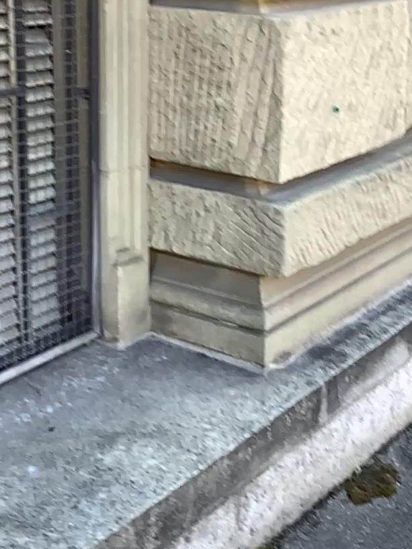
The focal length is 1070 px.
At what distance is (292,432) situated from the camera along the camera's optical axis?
295 cm

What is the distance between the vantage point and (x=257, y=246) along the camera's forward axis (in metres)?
2.90

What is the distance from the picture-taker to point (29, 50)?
283cm

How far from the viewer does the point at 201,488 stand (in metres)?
2.63

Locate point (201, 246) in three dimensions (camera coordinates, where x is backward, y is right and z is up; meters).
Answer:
(-2.98, -0.01, 0.08)

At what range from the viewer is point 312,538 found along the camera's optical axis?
2.87 meters

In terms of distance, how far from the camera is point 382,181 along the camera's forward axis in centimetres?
332

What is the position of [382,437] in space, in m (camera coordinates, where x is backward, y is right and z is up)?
(-3.35, 0.54, -0.49)

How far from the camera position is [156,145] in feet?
9.76

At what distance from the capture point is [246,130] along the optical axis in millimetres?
2803

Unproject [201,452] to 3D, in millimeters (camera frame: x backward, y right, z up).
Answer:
(-2614, -10, -417)

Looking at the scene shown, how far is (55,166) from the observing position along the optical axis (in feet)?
9.68
